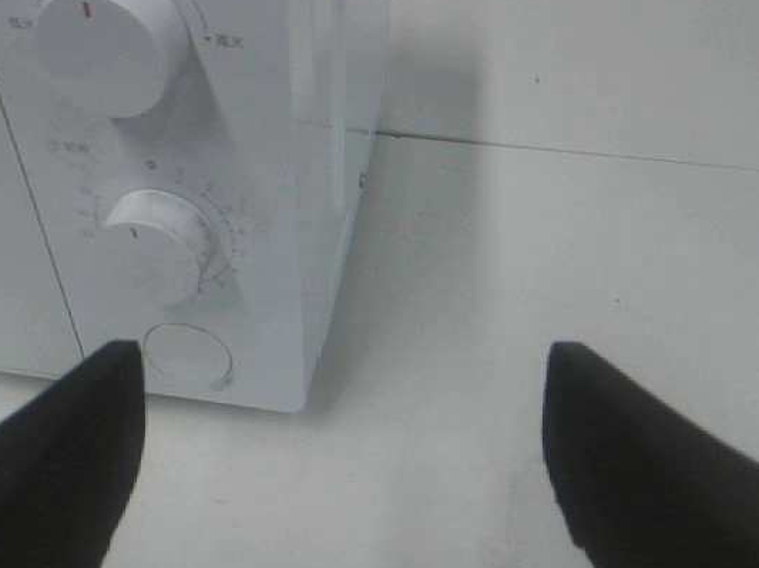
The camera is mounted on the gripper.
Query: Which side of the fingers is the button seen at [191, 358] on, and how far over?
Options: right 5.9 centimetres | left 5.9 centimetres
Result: left 5.9 centimetres
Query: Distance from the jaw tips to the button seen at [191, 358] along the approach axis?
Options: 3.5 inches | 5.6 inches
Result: 5.6 inches
